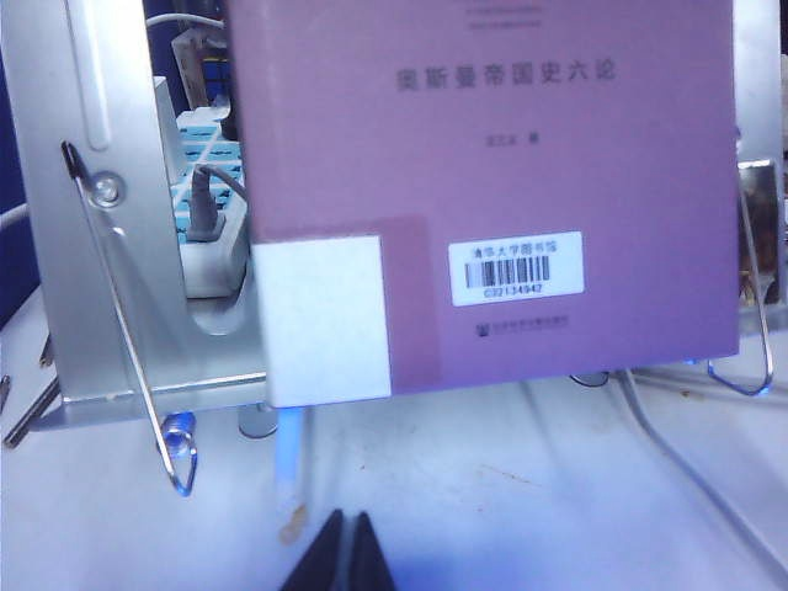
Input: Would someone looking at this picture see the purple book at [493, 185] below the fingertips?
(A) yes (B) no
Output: B
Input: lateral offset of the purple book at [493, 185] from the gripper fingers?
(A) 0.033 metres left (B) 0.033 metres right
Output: B
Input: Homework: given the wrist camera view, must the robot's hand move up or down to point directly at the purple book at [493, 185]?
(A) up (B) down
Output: A
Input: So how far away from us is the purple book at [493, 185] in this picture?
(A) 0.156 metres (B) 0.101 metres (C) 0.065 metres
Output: A
